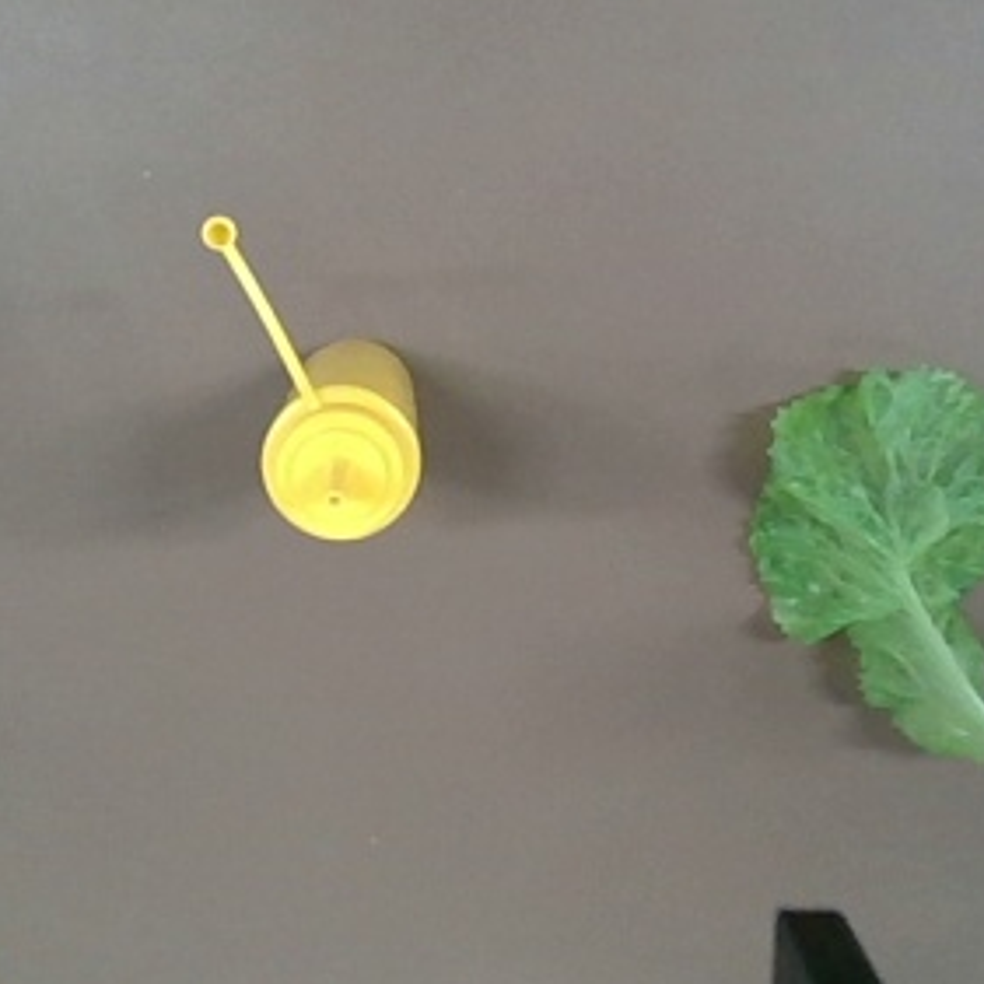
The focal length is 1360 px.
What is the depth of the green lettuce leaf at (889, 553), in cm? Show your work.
Physical size ≈ 13.9 cm
Opposite edges: (886, 713), (893, 373)
Size in the image = √((893 − 886)² + (713 − 373)²) = 340 px
Distance from the camera = focal length × physical size ÷ size in the image = 1360 × 13.9 ÷ 340 = 55.6 cm
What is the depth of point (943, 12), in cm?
52.5
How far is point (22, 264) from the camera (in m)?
0.535
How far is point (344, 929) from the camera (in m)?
0.591
